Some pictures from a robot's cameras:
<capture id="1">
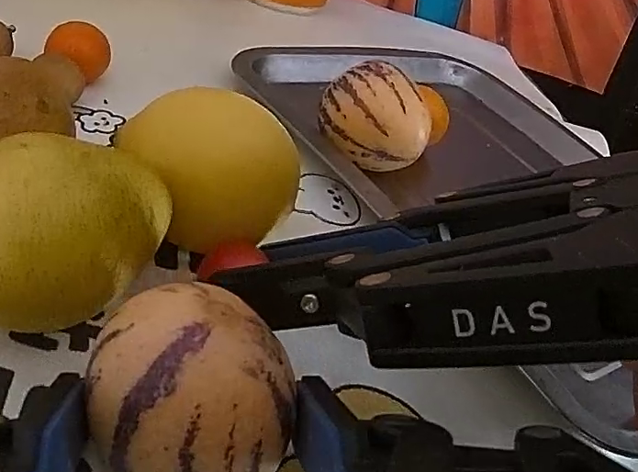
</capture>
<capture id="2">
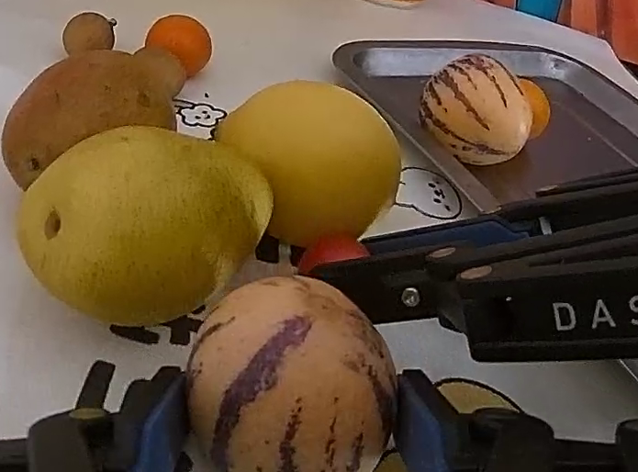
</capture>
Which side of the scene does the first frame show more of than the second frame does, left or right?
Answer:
right
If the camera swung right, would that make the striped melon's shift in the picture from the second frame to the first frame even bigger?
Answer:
yes
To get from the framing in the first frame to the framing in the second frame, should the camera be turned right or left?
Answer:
left
